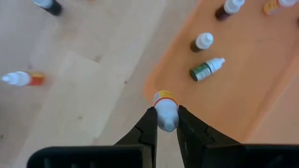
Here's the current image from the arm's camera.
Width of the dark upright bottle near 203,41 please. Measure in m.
About 0.020m
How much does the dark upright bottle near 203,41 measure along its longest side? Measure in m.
About 0.034m
